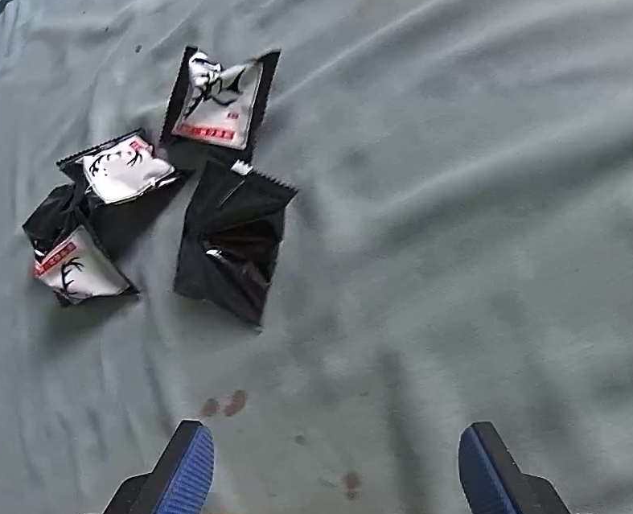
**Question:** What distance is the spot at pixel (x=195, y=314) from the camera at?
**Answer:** ~9.2 in

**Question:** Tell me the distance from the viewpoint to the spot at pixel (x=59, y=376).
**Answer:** ~10.7 in

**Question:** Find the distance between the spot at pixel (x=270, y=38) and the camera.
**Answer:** ~10.2 in

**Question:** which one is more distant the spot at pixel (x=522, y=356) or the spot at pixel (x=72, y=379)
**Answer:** the spot at pixel (x=72, y=379)

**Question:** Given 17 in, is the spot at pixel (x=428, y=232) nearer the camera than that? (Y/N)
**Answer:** Y

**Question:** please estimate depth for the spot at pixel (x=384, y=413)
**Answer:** ~7.2 in

